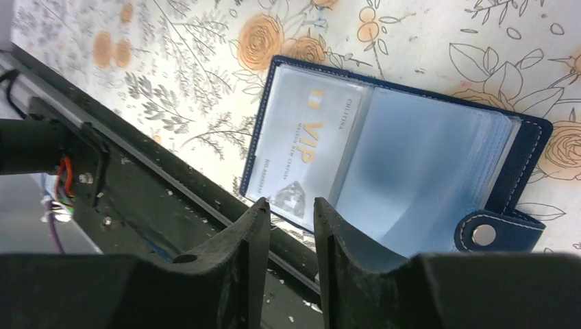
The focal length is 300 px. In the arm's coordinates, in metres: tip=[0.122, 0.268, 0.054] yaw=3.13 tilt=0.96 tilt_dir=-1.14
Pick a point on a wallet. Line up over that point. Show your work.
Wallet: pixel (416, 157)
Where the gripper would land: (331, 193)
Error right in the picture ≈ 0.054 m
Error up in the picture ≈ 0.024 m
Picture right, in the arm's axes = (cos(yaw), sin(yaw)) = (cos(3.13), sin(3.13)) = (-1.000, 0.012)
Picture up, in the arm's axes = (-sin(yaw), cos(yaw)) = (-0.012, -1.000)
Move = error right * picture right + error up * picture up = 0.054 * (-1.000, 0.012) + 0.024 * (-0.012, -1.000) = (-0.054, -0.023) m
Goal = tip + move = (0.122, 0.268) + (-0.054, -0.023) = (0.068, 0.245) m
Distance to move = sqrt((-0.054)^2 + (-0.023)^2) = 0.059 m
Lined up before moving (within 0.02 m)? 0.059 >= 0.02, so no
